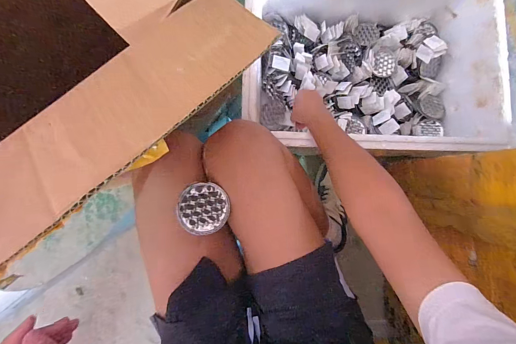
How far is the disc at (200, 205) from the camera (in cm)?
41.7
